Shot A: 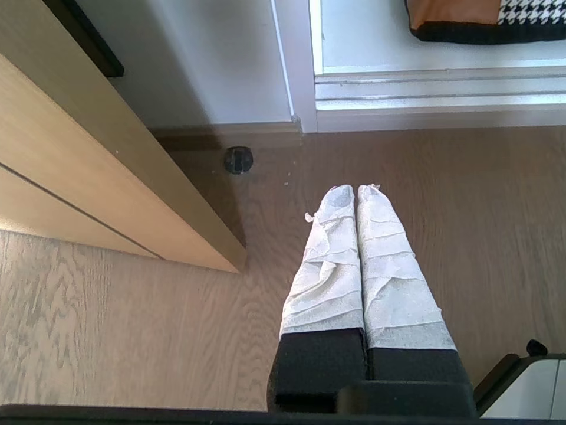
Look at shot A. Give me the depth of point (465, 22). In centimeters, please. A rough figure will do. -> 73
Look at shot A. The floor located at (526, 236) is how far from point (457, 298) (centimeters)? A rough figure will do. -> 19
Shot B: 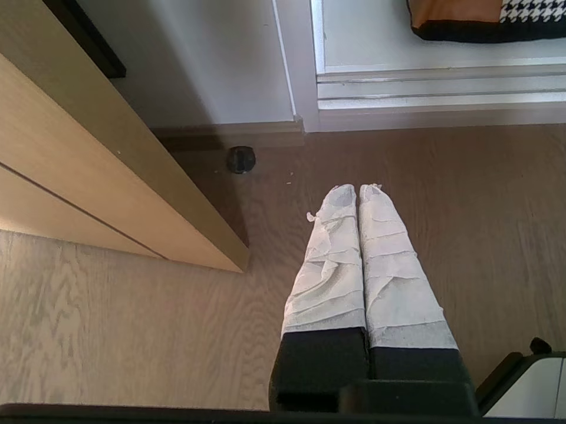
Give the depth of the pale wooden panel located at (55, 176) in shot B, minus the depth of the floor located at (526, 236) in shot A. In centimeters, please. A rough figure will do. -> -33
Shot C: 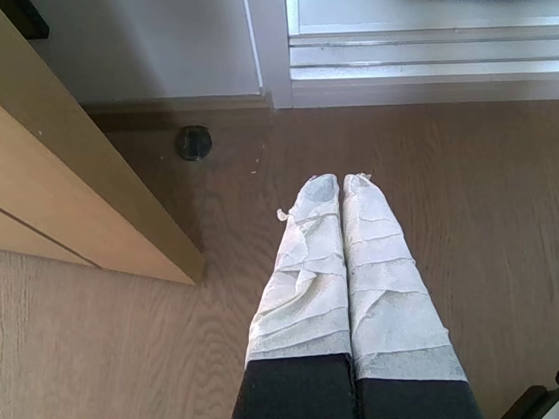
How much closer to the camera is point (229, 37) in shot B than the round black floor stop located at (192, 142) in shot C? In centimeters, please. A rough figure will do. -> 24
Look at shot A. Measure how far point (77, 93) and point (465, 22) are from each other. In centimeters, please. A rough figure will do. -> 73
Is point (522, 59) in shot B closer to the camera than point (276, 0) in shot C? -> no
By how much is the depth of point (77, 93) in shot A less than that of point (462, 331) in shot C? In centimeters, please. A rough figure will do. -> 43
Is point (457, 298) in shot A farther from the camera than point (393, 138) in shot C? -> no
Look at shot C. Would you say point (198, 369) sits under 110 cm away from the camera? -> yes
